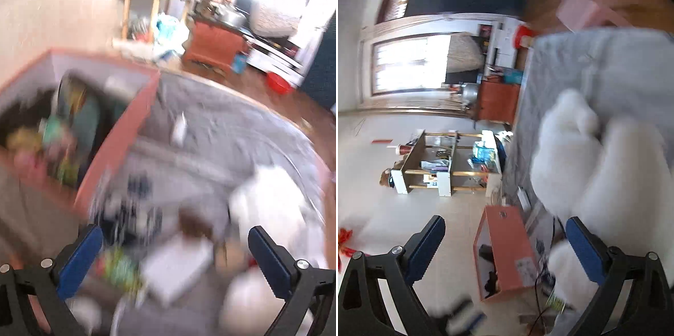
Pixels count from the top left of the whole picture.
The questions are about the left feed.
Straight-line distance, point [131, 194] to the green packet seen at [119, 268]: 12.5 centimetres.
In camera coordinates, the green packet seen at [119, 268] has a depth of 22.9 centimetres.
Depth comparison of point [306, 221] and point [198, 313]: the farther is point [306, 221].
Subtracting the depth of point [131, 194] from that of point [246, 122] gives 13.4 centimetres.
